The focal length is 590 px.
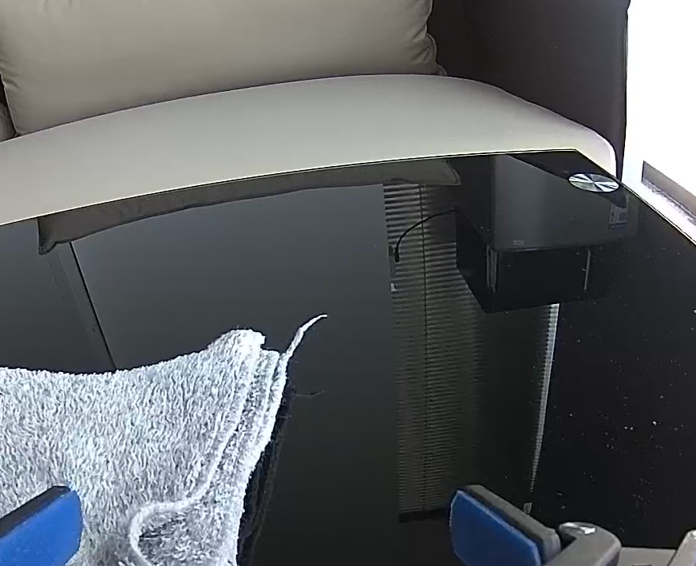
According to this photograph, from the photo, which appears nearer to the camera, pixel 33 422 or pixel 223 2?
pixel 33 422

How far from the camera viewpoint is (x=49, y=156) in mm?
911

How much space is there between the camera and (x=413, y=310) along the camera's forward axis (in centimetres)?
29.8

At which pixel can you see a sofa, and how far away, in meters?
[272,113], 0.956 meters

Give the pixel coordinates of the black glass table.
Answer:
(630,369)

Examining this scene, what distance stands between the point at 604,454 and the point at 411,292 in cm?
14.1

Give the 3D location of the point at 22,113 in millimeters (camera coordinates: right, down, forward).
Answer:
(-689, -390, 1115)

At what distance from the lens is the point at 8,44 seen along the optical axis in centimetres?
102.9

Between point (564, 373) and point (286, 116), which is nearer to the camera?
point (564, 373)

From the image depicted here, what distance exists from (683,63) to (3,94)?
1.701m

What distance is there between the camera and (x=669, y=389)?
23.2cm

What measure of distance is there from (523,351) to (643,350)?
0.061 meters

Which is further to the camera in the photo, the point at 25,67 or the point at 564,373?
the point at 25,67

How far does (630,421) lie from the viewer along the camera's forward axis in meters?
0.218

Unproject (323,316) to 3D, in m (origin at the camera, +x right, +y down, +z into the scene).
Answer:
(-0.012, 0.017, 0.301)

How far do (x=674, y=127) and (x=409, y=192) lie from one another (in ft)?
4.685

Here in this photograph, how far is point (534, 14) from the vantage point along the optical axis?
2.855 ft

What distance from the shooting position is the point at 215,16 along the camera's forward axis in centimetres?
106.3

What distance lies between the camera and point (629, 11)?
2.113ft
